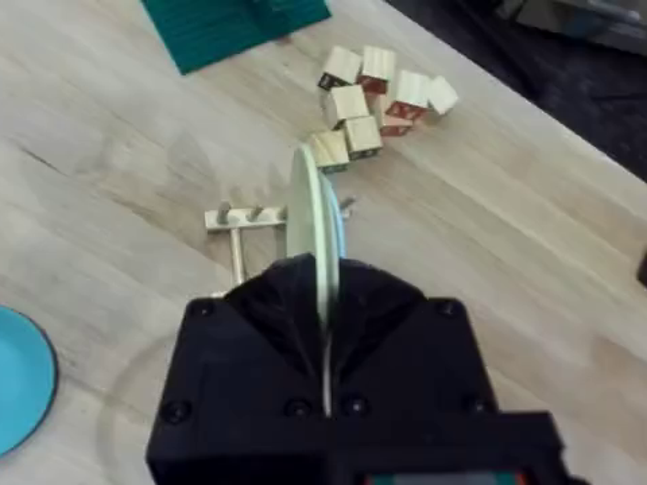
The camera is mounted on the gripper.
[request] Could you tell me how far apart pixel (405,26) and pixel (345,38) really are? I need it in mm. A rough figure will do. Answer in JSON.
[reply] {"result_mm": 67}
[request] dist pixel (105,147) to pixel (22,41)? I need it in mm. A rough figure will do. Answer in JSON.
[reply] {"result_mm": 113}
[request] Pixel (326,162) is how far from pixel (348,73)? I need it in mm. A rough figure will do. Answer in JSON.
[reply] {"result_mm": 88}
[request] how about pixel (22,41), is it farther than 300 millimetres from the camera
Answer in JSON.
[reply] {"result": true}
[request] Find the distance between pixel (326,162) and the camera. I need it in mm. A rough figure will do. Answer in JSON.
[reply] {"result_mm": 425}
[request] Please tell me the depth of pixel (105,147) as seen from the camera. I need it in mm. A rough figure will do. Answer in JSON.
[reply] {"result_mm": 411}
